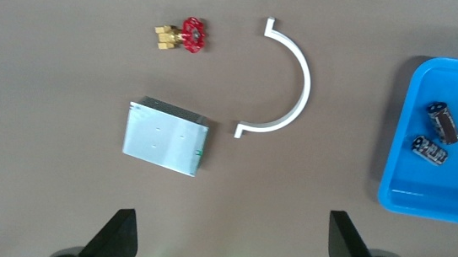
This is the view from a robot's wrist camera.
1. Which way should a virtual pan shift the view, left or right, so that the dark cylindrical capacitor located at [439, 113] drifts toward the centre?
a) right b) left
a) right
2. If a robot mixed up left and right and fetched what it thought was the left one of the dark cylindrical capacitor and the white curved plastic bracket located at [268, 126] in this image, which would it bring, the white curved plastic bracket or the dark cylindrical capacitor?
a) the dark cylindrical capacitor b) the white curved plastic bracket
a) the dark cylindrical capacitor
